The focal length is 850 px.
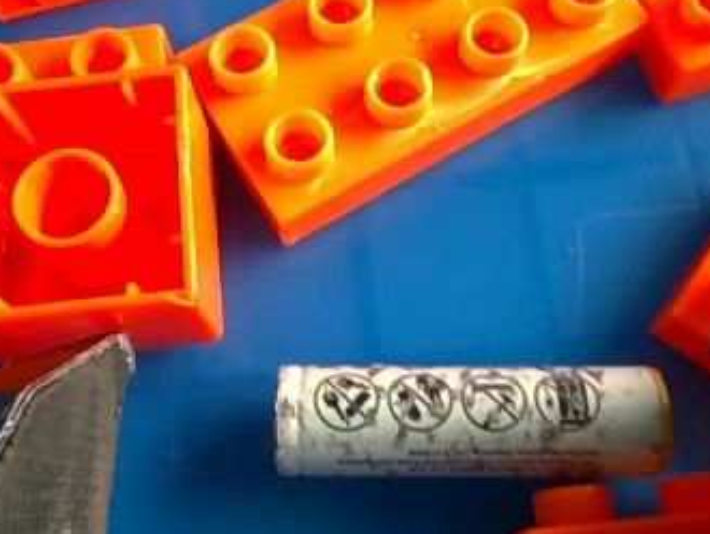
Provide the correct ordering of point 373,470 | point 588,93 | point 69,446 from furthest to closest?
point 588,93
point 373,470
point 69,446

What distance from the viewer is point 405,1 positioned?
0.417 ft

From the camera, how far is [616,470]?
0.341ft

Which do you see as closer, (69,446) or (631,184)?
(69,446)

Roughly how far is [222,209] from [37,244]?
0.030 metres

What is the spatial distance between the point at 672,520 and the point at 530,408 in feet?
0.066

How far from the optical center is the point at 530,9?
4.98 inches

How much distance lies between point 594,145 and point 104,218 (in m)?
0.072

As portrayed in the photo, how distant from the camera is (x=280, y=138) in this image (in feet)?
0.385

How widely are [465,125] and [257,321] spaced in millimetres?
41

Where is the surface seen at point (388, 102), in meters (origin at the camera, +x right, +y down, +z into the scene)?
(0.005, -0.023, 0.120)

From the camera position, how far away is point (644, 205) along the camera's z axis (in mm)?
125

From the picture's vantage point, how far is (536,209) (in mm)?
125

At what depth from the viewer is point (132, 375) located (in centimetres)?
10.8

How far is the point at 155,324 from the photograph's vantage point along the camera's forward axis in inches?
4.16

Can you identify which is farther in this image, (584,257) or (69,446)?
(584,257)

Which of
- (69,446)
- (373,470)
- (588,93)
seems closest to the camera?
(69,446)

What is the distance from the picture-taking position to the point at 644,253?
122 millimetres

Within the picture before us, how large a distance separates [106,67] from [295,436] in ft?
0.195

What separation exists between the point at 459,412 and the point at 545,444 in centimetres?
1.1

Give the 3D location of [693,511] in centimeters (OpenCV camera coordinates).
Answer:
(4.0, 2.9, 9.9)

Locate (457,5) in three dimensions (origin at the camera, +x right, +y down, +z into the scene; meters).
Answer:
(0.015, -0.038, 0.127)
